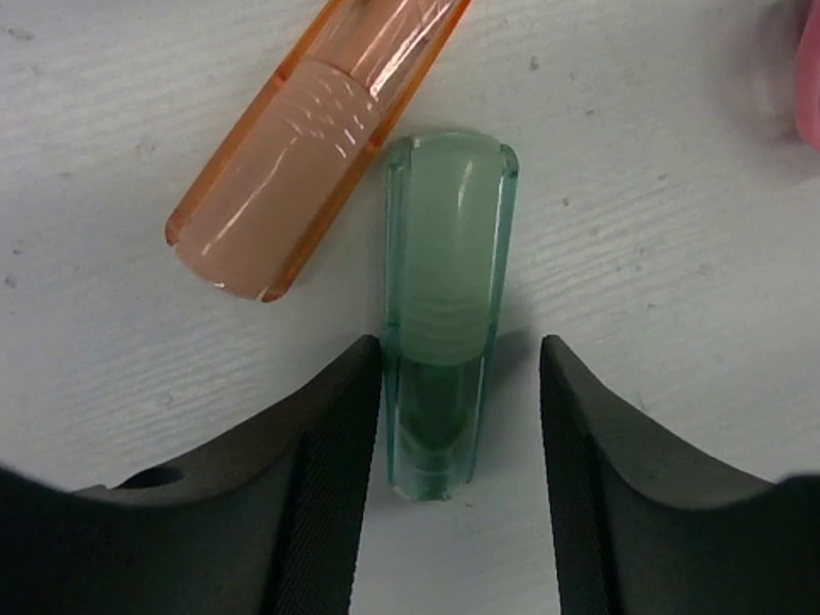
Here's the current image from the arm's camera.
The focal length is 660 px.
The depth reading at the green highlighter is 137 mm.
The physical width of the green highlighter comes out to 25 mm.
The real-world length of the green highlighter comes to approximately 84 mm.
